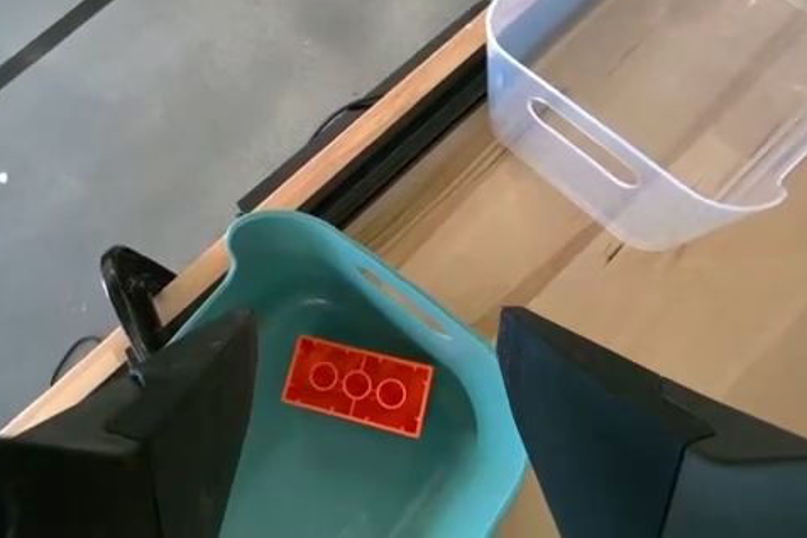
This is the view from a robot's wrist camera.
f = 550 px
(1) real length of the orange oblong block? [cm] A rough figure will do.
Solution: 7 centimetres
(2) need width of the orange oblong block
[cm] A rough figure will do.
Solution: 3 centimetres
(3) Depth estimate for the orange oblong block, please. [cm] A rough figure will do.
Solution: 26 centimetres
